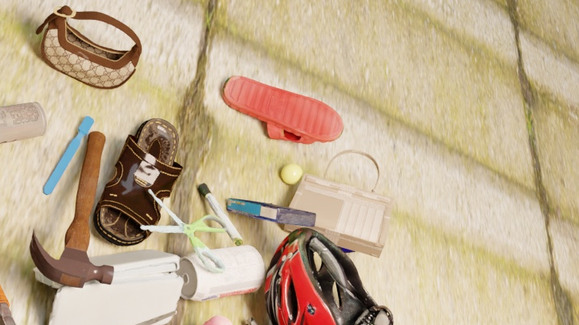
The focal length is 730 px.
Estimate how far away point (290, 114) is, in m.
1.38
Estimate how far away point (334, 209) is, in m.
1.30
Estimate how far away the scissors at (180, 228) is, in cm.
111.2
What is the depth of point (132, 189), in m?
1.13
